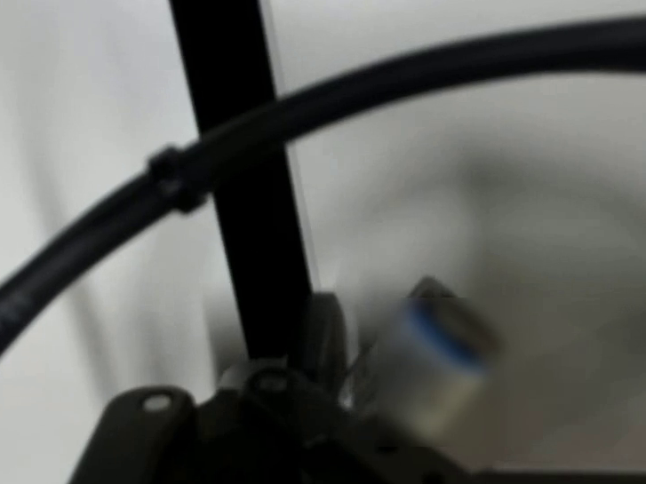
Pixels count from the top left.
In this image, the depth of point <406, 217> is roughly 15.4 cm.
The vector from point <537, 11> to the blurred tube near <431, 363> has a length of 8.7 cm.
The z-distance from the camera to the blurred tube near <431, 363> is 16.2 cm.
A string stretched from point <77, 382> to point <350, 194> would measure 8.5 cm.
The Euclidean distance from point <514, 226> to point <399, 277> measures 3.0 cm.
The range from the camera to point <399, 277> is 15.9 cm.
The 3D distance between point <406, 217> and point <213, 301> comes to 5.1 cm.
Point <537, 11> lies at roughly 13.9 cm from the camera.
